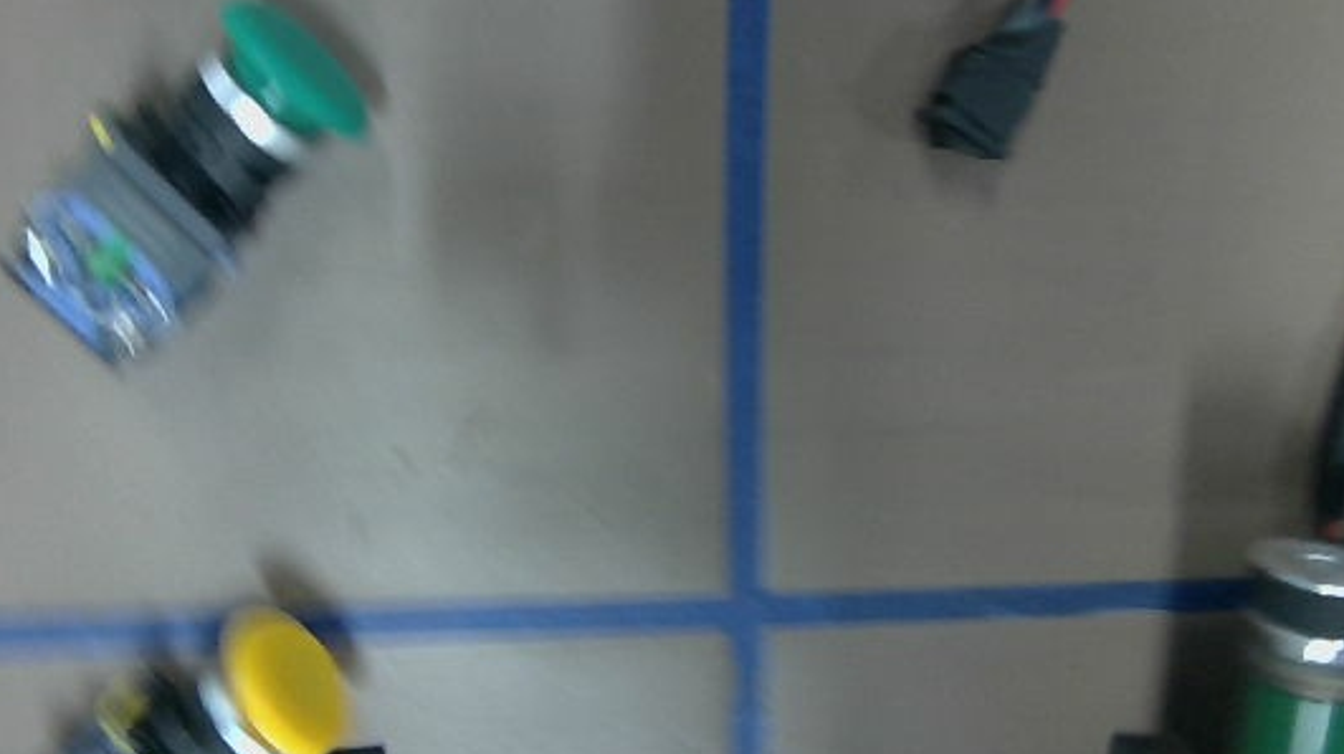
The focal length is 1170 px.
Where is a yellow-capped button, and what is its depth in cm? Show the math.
Pixel: (282, 676)
Edge pixels: (246, 721), (321, 646)
Size in pixels = sqrt((321 - 246)**2 + (721 - 646)**2) = 106 px
Actual size ~ 2.7 cm
Depth = focal length * actual size / size in pixels = 1170 * 2.7 / 106 = 29.8 cm
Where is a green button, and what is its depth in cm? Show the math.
Pixel: (294, 77)
Edge pixels: (224, 9), (353, 138)
Size in pixels = sqrt((353 - 224)**2 + (138 - 9)**2) = 182 px
Actual size ~ 3.7 cm
Depth = focal length * actual size / size in pixels = 1170 * 3.7 / 182 = 23.8 cm
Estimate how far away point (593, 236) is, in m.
0.290
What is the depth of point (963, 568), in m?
0.320
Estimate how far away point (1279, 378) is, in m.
0.313
